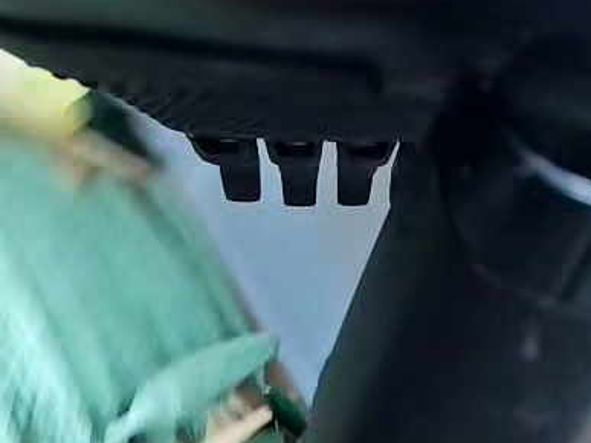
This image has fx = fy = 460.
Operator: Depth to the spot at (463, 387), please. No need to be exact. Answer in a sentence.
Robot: The distance from the camera to the spot at (463, 387) comes out to 57 mm.
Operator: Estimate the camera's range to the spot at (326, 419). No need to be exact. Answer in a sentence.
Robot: Measured from the camera, the spot at (326, 419) is 76 mm away.
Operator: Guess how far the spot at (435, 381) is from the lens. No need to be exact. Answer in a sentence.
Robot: Along the camera's viewing axis, the spot at (435, 381) is 59 mm out.
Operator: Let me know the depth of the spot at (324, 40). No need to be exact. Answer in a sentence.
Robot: From the look of it, the spot at (324, 40) is 49 mm from the camera.
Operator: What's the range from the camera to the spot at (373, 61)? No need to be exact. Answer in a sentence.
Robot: In this image, the depth of the spot at (373, 61) is roughly 51 mm.
